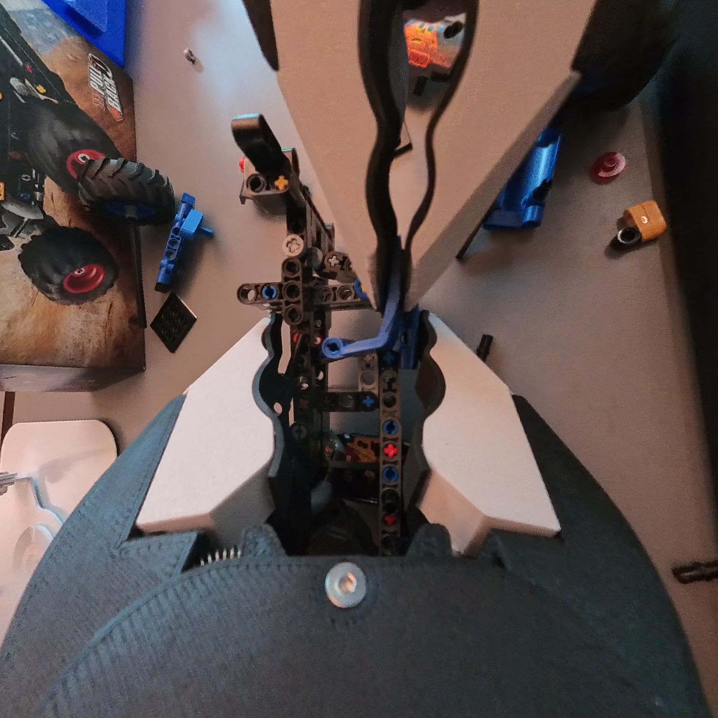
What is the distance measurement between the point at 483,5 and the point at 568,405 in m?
0.14

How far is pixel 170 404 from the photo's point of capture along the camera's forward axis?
0.09 m

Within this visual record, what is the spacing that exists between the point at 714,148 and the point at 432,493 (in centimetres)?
16.2

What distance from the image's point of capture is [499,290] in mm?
159

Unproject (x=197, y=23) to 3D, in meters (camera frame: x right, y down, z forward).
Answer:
(-0.129, -0.267, 0.255)

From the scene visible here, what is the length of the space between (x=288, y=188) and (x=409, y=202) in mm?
94

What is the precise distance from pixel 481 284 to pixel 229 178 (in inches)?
7.46

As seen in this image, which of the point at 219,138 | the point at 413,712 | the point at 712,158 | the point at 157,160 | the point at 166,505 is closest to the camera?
the point at 413,712

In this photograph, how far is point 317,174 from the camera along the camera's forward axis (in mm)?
82

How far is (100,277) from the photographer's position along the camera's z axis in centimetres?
22.5

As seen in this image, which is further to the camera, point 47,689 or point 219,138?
point 219,138

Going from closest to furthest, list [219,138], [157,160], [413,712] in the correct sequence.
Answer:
[413,712], [219,138], [157,160]

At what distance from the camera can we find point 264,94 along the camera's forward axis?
224 millimetres

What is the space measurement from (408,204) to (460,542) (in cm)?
16.5

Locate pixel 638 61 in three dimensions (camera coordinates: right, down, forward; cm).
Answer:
(9.5, -10.2, 11.4)

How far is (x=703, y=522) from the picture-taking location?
5.00 inches

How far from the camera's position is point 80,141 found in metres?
0.23

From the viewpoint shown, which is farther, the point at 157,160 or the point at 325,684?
the point at 157,160

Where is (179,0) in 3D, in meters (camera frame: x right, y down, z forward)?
(-0.149, -0.298, 0.266)

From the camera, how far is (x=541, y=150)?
15.2 centimetres

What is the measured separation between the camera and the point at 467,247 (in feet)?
0.54

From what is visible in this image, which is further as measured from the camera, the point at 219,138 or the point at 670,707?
the point at 219,138

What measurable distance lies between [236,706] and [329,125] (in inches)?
3.89
